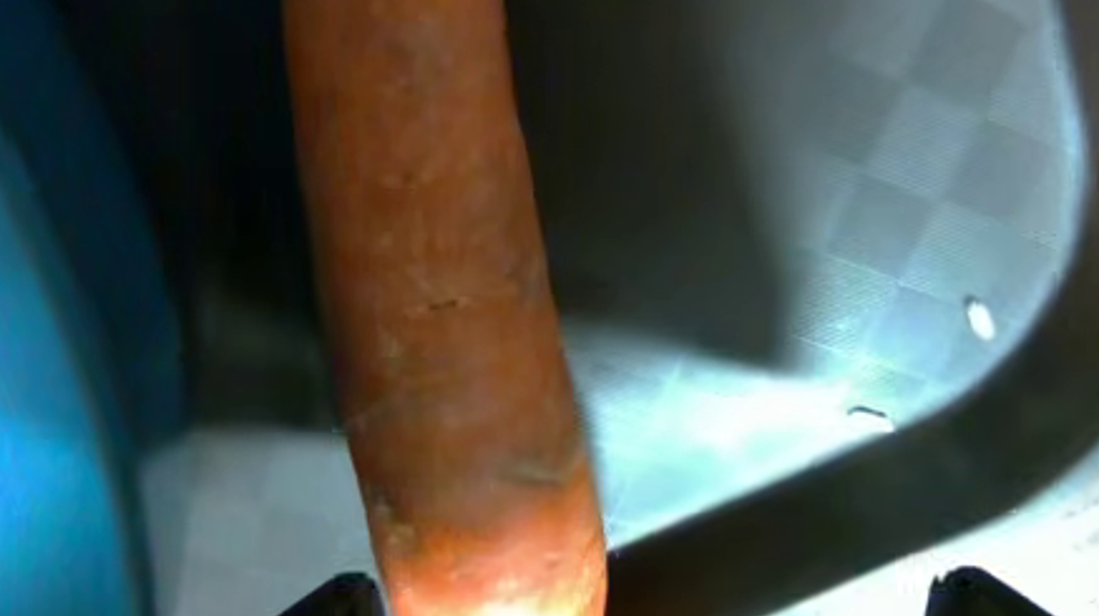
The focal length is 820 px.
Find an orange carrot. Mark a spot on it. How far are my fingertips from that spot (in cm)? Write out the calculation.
Where the fingertips would meet: pixel (652, 613), depth ≈ 9.5 cm
Orange carrot: pixel (433, 247), depth ≈ 8.3 cm
Forward = object depth - fingertip depth = 8.3 - 9.5 = -1.2 cm
Right of the fingertips ≈ -2.2 cm
Down from the fingertips ≈ -4.1 cm
Straight-line distance = √(forward² + right² + down²) = √((-1.2)² + (-2.2)² + (-4.1)²) = 4.8 cm
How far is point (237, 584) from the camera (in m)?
0.125
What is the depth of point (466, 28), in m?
0.080
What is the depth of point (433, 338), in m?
0.085
